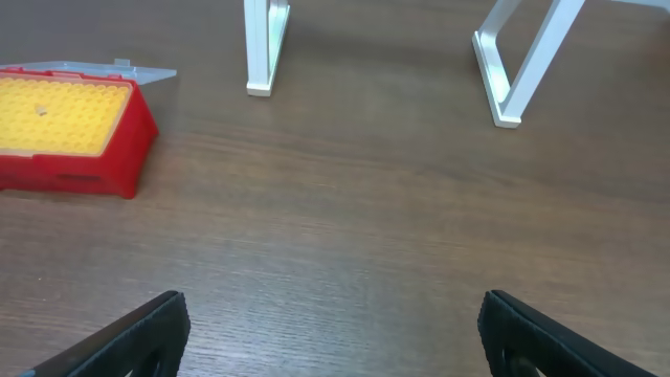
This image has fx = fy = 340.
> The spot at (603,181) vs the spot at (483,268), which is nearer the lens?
spot at (483,268)
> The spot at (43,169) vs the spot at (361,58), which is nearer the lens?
spot at (43,169)
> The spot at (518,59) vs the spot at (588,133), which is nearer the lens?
spot at (588,133)
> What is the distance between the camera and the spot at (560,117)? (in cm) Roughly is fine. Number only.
42
